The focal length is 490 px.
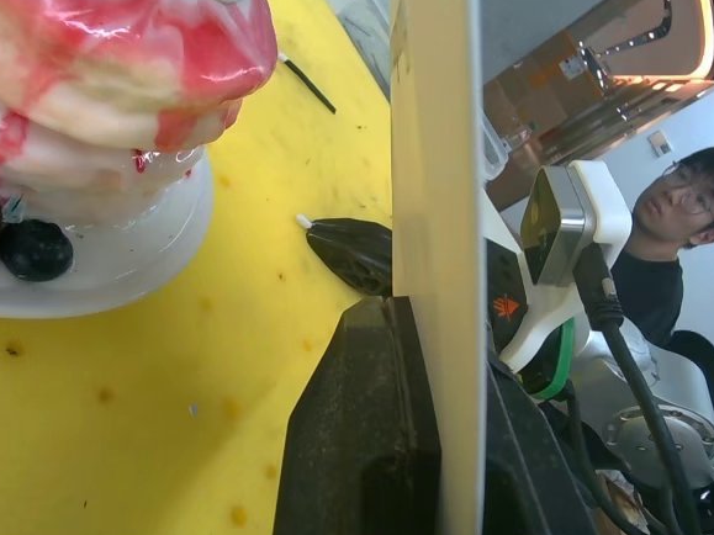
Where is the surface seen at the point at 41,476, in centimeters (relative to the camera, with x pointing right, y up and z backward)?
(-6.6, -4.4, -10.0)

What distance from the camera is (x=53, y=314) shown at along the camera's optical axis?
0.106 m

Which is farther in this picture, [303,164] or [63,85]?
[303,164]

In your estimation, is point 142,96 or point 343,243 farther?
point 343,243

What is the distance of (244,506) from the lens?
13.4 cm

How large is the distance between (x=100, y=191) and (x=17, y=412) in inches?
2.02

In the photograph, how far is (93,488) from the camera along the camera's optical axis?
0.351 feet

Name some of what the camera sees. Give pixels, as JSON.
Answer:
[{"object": "person", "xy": [671, 223]}]

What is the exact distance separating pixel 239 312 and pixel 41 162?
0.084 metres

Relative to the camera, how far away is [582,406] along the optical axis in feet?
0.822

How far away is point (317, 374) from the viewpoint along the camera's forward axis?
0.223 ft

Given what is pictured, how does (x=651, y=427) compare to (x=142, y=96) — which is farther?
(x=651, y=427)

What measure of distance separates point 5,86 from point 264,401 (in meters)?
0.110

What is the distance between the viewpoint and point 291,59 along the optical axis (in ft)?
1.071

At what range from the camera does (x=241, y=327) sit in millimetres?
166

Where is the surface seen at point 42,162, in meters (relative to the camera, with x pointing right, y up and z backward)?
(-0.063, 0.021, -0.096)

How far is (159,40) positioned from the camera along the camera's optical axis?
0.297 feet

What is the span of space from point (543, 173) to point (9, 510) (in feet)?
0.640
